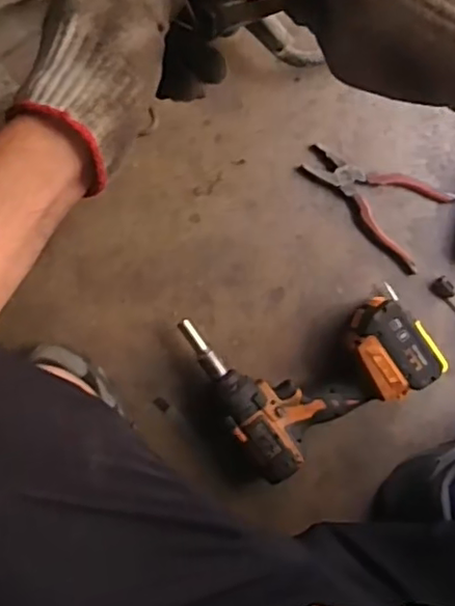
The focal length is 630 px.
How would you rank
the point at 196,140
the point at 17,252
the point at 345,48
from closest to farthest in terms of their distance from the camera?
the point at 345,48 → the point at 17,252 → the point at 196,140

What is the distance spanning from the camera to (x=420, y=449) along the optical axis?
0.814 metres

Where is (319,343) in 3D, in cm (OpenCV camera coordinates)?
(11.4, 5.1, 78.5)

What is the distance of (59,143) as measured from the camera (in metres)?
0.290

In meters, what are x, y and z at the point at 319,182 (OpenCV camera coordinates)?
(0.113, -0.149, 0.771)

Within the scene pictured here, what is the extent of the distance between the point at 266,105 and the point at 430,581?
1.791ft

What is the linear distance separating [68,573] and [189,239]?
1.500 ft

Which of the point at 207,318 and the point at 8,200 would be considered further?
the point at 207,318

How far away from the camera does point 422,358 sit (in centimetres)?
71.9

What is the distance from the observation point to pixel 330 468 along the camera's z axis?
2.595 feet

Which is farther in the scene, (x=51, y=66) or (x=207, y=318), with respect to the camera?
(x=207, y=318)

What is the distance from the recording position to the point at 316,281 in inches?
30.83

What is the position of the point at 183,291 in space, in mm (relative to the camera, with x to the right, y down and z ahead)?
(-53, -15, 765)

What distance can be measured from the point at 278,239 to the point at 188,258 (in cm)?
11.3

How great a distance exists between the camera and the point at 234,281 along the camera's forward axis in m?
0.776

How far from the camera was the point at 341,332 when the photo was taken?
78.5 centimetres

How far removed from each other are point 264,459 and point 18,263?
0.491m

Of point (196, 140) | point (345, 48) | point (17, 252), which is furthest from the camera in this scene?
point (196, 140)

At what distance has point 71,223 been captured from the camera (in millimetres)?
731

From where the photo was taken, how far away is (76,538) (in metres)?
0.382

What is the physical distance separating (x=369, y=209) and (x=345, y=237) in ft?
0.148

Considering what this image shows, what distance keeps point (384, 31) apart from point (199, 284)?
1.759 ft

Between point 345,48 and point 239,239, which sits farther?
point 239,239
